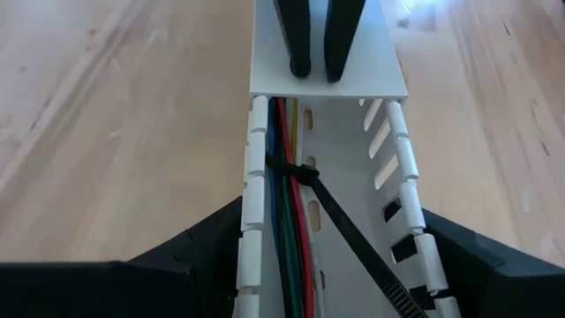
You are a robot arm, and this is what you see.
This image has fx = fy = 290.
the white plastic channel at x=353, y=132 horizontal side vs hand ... right
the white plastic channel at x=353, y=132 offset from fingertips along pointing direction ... 0.034 m
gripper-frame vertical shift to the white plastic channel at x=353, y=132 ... up 0.022 m
